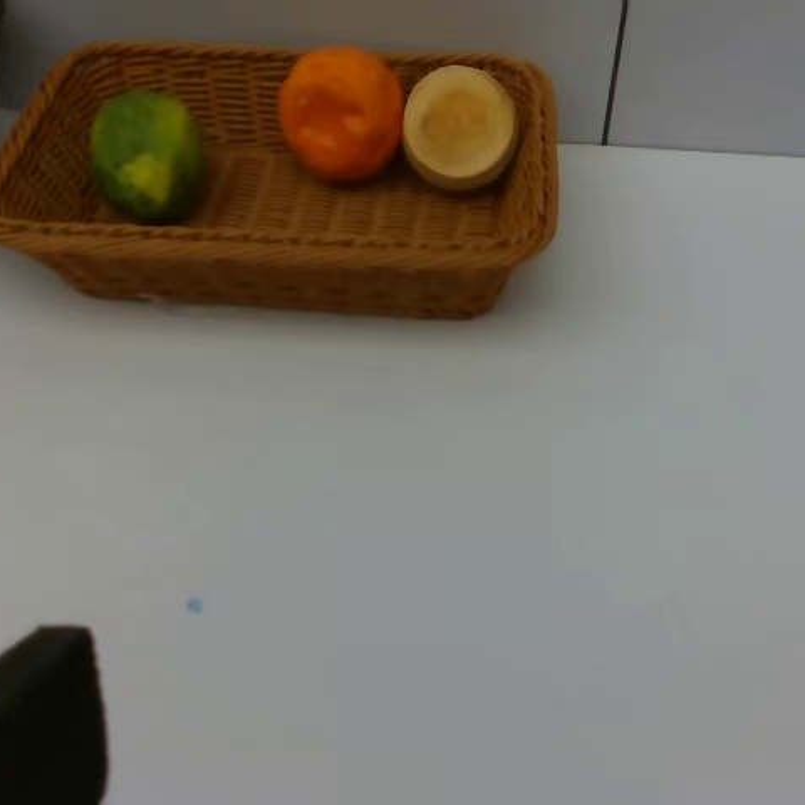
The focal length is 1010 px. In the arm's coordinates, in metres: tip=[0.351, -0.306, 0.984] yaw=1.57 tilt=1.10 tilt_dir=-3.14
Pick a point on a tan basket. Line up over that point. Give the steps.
Tan basket: at (279, 238)
Spot straight below the gripper: below the image
Offset right in the image ~ -0.086 m
Offset up in the image ~ 0.328 m
Image right, in the arm's axes = (cos(yaw), sin(yaw)) = (cos(1.57), sin(1.57)) = (0.001, 1.000)
Image up, in the arm's axes = (-sin(yaw), cos(yaw)) = (-1.000, 0.001)
Move = offset right * image right + offset up * image up = -0.086 * (0.001, 1.000) + 0.328 * (-1.000, 0.001) = (-0.328, -0.086) m
New position = tip + move = (0.351, -0.306) + (-0.328, -0.086) = (0.023, -0.392) m
Distance to move = sqrt((-0.328)**2 + (-0.086)**2) = 0.339 m
Lined up before the move (within 0.02 m)? 0.339 >= 0.02, so no
